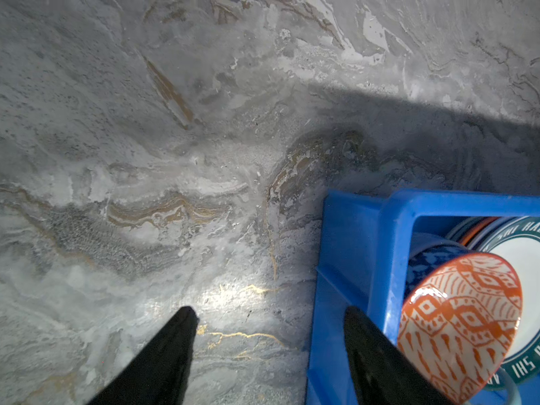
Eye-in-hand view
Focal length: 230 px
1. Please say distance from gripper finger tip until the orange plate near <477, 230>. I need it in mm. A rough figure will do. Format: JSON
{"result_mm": 227}
